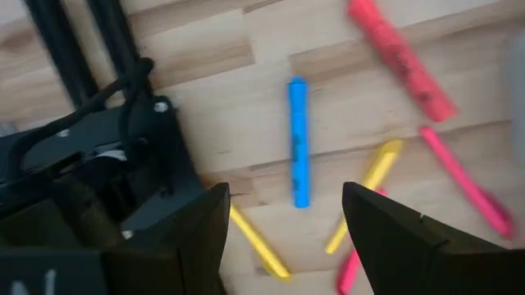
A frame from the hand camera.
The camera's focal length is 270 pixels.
Which is safer from a crop that removes the top part of the photo, the blue marker near x=298, y=88 or the pink marker near x=495, y=213? Format: JSON

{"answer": "the pink marker"}

To move the view from the pink marker near x=495, y=213 over to the blue marker near x=298, y=88, should the camera pan left or right? Format: JSON

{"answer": "left"}

Would turning the camera to the right make the pink marker near x=495, y=213 drift toward the edge of the frame? Format: JSON

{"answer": "no"}

